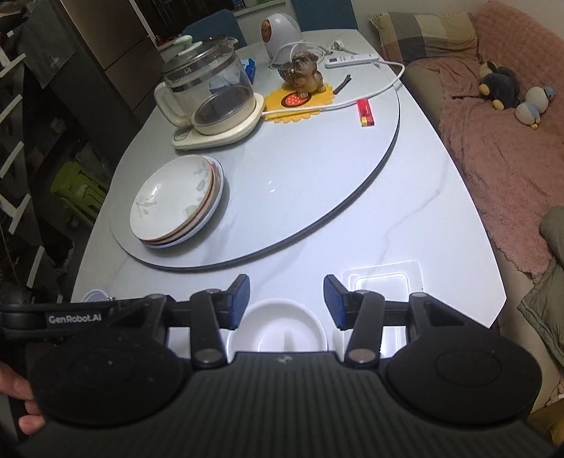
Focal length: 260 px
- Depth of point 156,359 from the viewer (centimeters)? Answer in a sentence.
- From the viewpoint of this photo, point 156,359 is 5.0 cm away.
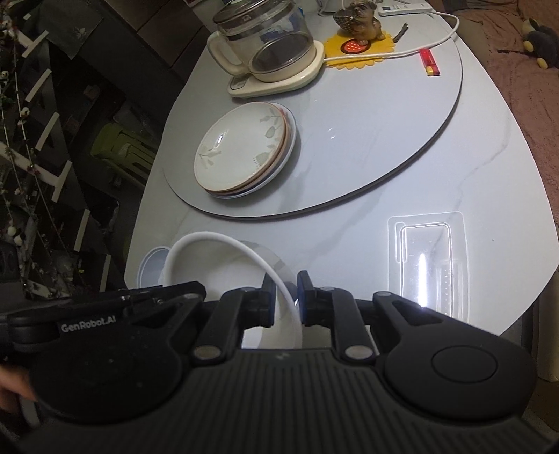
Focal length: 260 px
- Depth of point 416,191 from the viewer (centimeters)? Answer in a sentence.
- From the viewpoint of this photo, point 416,191 is 33.5 cm away.
